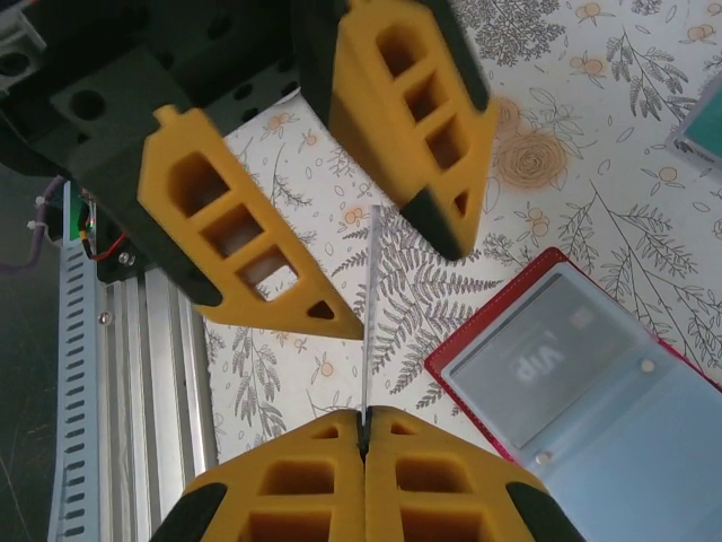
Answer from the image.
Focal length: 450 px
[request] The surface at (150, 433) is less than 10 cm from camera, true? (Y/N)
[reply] N.
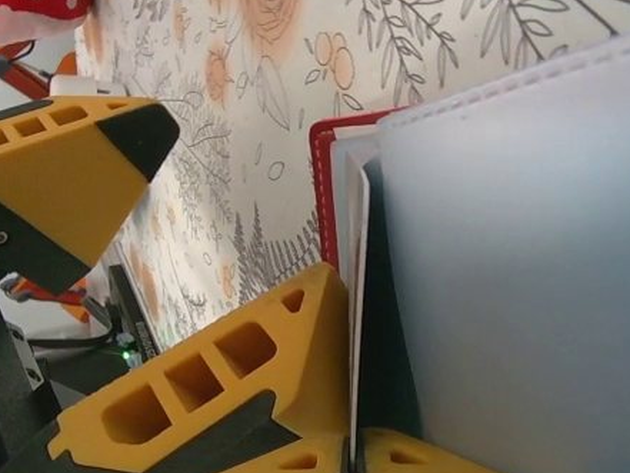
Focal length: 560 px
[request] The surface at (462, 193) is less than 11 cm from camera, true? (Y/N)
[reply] Y.
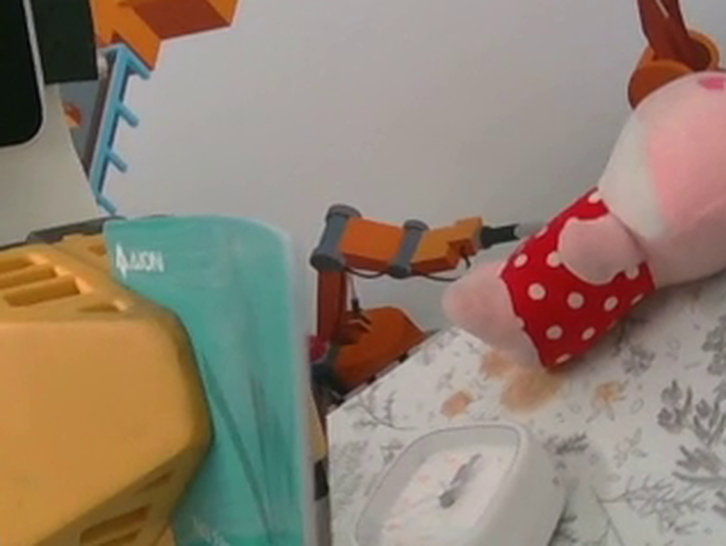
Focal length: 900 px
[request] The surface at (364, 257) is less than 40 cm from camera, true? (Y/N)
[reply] N.
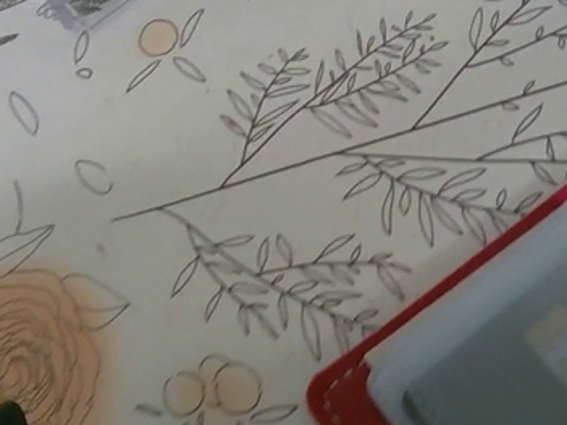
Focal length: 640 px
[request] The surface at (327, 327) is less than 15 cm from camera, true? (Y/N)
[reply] Y.
